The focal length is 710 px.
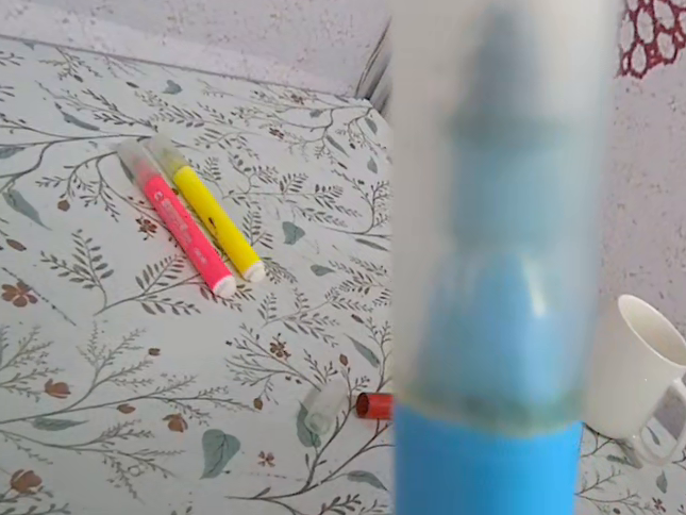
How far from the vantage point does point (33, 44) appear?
1.964 feet

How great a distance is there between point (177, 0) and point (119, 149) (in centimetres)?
22.3

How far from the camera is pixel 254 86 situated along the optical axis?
0.738 metres

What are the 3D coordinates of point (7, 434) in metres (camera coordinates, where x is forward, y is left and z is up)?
(0.339, 0.143, -0.076)

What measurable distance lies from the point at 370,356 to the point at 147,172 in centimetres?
18.6

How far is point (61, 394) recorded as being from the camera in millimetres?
368

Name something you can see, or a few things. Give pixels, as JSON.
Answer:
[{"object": "clear cap", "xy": [504, 72]}]

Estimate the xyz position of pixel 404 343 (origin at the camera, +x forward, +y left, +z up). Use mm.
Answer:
(52, -5, -6)

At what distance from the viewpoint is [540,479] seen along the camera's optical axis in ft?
0.164

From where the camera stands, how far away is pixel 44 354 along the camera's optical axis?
0.381 meters

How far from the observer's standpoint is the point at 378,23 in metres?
0.869

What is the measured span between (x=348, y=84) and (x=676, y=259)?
1.411ft

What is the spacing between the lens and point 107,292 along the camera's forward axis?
43.5 cm

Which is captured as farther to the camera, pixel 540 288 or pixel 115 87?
pixel 115 87

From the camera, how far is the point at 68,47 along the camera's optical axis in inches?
24.41

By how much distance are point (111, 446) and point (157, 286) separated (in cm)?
12.1

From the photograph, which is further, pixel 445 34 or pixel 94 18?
pixel 94 18

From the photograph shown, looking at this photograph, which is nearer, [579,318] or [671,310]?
[579,318]
